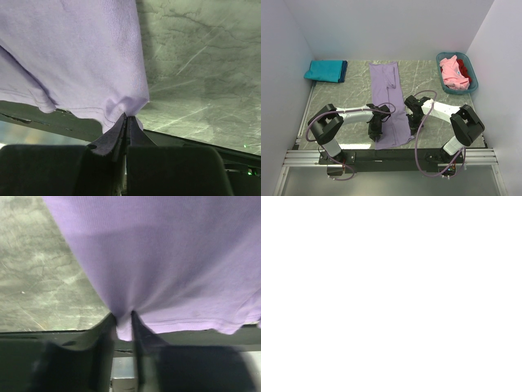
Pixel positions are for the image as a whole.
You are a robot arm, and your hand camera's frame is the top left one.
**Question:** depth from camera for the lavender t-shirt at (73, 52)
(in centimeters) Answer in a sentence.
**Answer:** In camera coordinates, the lavender t-shirt at (73, 52) has a depth of 12.1 cm.

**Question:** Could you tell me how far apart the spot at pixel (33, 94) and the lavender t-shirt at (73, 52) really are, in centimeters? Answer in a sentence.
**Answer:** A string stretched from the spot at pixel (33, 94) to the lavender t-shirt at (73, 52) would measure 9.5 cm.

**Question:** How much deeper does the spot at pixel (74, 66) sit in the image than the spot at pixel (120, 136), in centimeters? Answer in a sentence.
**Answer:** How much farther the spot at pixel (74, 66) is than the spot at pixel (120, 136) from the camera: 4.2 cm.

